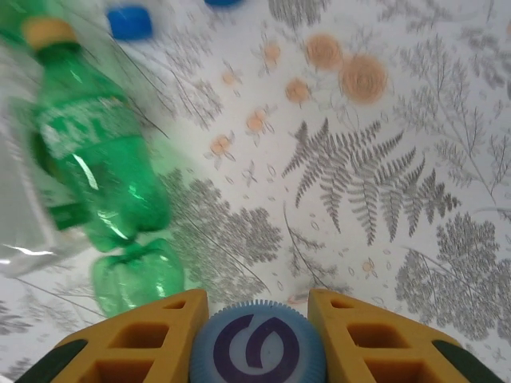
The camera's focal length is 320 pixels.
<question>I'm curious how wide the green bottle located at x=88, y=124 is. Use m.</question>
<answer>Around 0.06 m.</answer>
<question>Estimate the physical length of the green bottle located at x=88, y=124 from the picture. Use m.</question>
<answer>Around 0.16 m.</answer>
<question>Depth of the green bottle located at x=88, y=124 from the viewer? Use m.</question>
<answer>Around 0.19 m.</answer>
